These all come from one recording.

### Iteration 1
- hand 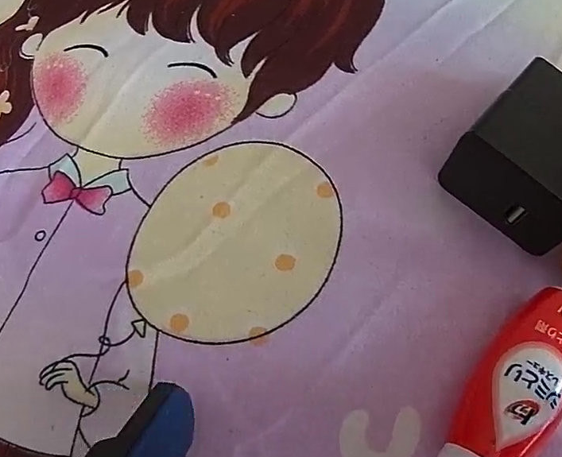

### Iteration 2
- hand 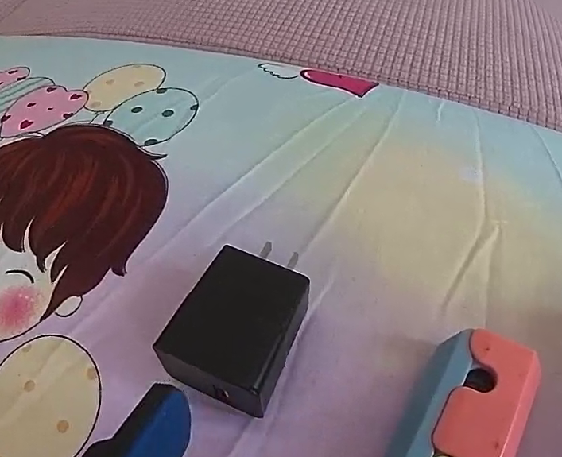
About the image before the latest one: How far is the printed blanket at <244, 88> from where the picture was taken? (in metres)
0.160 meters
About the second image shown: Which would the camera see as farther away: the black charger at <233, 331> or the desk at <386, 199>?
the desk
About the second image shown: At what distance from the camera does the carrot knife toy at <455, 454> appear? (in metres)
0.140 meters
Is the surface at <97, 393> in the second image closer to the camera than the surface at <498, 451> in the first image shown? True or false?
false
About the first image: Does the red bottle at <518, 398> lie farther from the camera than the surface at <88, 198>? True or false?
false
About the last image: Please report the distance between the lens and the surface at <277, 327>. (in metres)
0.165 meters
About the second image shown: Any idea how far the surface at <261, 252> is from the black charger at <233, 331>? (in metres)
0.058 meters
